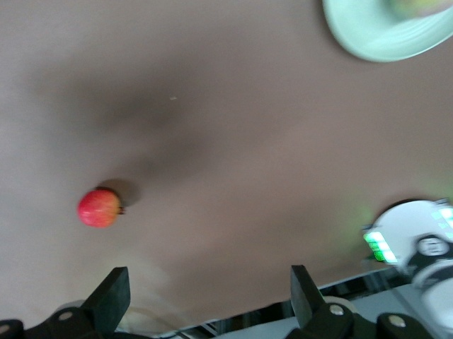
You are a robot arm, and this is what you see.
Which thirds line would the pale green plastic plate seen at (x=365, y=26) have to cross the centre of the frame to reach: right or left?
left
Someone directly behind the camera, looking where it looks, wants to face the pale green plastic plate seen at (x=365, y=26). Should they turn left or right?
right
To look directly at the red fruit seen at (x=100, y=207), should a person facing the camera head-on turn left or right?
right
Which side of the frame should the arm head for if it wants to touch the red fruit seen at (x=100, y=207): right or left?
left
